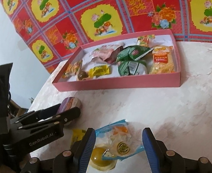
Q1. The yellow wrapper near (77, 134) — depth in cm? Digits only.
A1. 16.2

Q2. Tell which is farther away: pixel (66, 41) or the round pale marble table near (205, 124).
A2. pixel (66, 41)

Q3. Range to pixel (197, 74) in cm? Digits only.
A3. 16.2

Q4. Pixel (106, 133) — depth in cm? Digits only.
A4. 14.2

